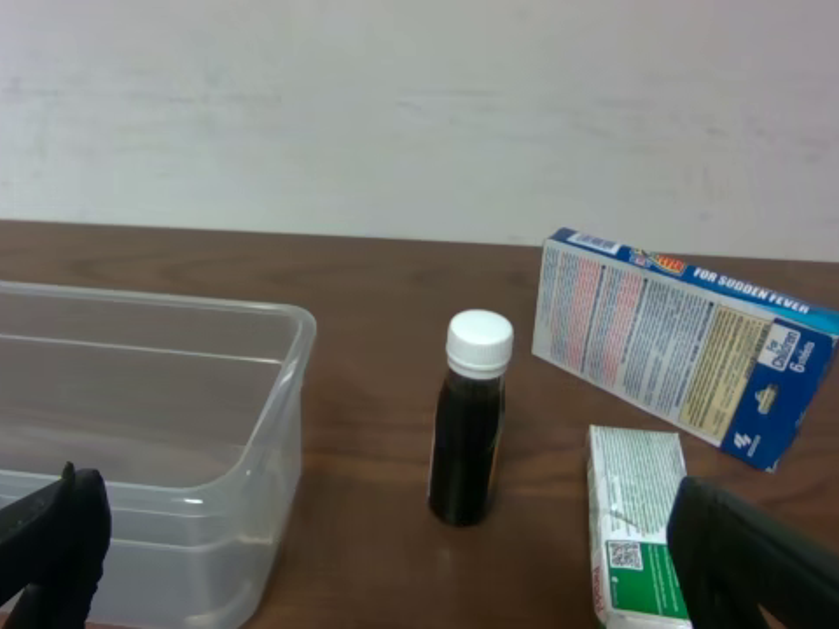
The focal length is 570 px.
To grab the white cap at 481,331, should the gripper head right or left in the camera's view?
right

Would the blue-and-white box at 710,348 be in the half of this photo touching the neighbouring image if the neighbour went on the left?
no

